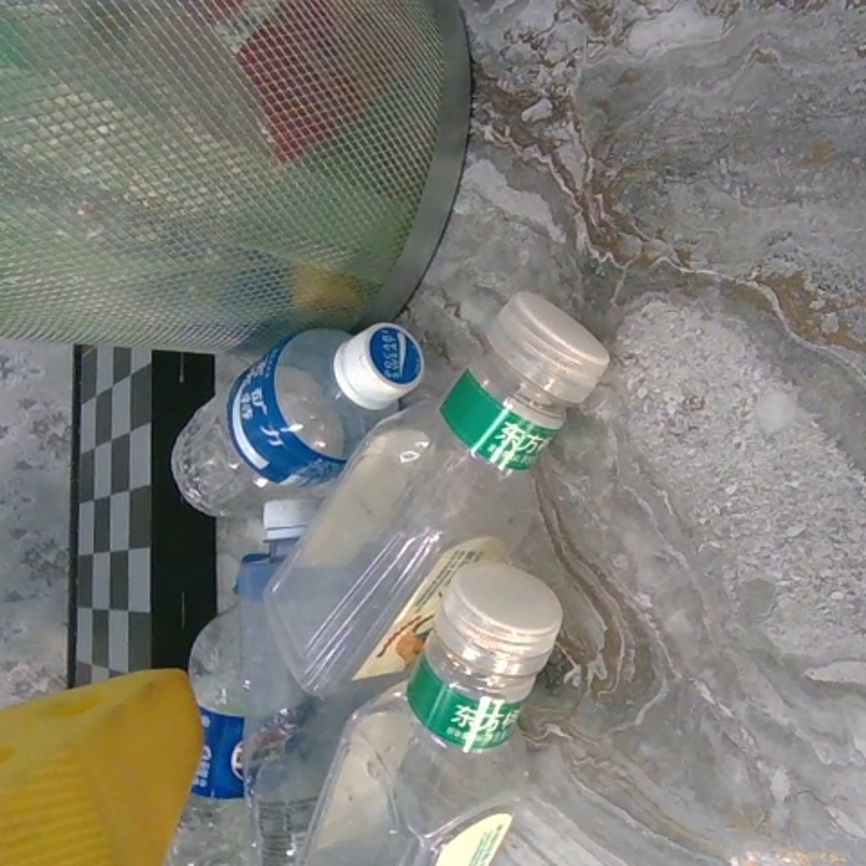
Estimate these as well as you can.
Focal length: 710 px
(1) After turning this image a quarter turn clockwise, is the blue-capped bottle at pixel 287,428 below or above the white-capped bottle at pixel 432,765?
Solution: Above
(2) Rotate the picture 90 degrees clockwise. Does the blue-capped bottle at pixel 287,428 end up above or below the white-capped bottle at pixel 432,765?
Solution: Above
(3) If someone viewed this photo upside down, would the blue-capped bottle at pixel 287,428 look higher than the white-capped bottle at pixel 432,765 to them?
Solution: No
